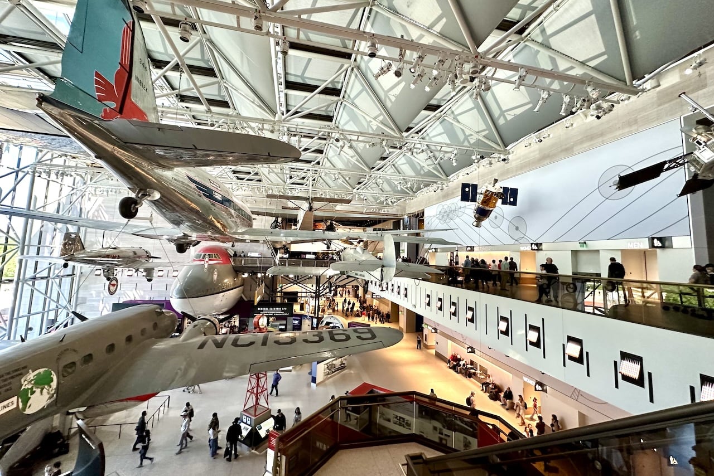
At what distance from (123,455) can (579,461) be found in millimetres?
10929

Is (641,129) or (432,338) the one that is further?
(432,338)

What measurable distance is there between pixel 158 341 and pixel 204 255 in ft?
26.9

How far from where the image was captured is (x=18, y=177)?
11.9m

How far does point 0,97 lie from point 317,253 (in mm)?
21854

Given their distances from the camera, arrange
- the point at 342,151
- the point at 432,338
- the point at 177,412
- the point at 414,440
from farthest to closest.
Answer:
the point at 432,338
the point at 342,151
the point at 177,412
the point at 414,440

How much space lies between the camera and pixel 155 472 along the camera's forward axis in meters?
7.05

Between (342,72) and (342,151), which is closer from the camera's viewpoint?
(342,72)

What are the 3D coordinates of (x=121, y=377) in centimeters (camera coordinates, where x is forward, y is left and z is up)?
(451, 386, -229)

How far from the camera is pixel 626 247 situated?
809 centimetres

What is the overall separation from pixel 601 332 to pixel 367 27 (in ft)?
28.6

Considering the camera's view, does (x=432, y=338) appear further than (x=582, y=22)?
Yes

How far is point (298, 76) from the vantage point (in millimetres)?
9320

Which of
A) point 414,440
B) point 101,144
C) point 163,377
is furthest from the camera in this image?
point 414,440

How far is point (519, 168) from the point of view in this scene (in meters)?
12.5

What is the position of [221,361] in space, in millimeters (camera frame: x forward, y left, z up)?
(4676, 2315, -2106)

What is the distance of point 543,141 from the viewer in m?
11.2

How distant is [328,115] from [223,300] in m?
9.86

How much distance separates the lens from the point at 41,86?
9.87m

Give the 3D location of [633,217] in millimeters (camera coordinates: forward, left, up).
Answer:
(8023, -8084, 612)

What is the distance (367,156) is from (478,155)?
19.3 ft

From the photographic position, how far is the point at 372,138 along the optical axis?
34.2 feet

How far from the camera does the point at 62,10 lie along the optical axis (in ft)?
17.8
